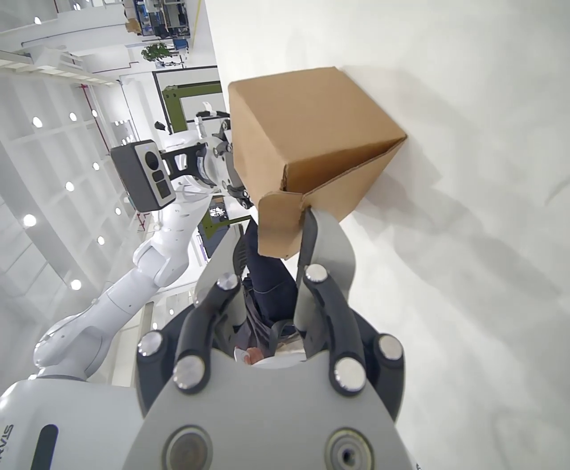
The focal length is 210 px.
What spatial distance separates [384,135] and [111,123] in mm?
8048

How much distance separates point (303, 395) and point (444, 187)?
117 millimetres

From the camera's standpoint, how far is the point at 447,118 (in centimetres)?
9.4

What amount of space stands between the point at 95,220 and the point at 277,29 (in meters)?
6.84

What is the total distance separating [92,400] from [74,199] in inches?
250.63

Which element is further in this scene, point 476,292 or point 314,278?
point 476,292

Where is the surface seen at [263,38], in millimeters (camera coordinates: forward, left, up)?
(247, 14, 229)

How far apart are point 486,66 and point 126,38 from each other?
7061 millimetres

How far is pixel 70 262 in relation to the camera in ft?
14.17

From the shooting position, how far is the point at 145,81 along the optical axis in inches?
209.88

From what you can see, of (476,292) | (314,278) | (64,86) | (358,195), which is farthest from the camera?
(64,86)

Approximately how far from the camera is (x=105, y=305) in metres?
0.47

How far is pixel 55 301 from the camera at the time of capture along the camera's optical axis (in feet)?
12.50

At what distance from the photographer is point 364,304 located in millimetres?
218

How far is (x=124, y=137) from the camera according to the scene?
6.06 metres

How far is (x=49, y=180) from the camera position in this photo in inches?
167.16

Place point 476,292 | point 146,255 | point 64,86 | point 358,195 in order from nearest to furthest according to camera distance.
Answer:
point 476,292 → point 358,195 → point 146,255 → point 64,86

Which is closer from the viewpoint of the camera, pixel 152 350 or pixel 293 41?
pixel 152 350

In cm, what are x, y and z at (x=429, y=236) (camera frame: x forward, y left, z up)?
(12.2, -9.3, -0.7)

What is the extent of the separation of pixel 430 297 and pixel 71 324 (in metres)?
0.66

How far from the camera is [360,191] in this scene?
0.493 ft

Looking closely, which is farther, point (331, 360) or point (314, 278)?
point (314, 278)

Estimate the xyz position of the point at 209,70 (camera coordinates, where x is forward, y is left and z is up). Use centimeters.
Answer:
(130.6, 41.6, 98.7)
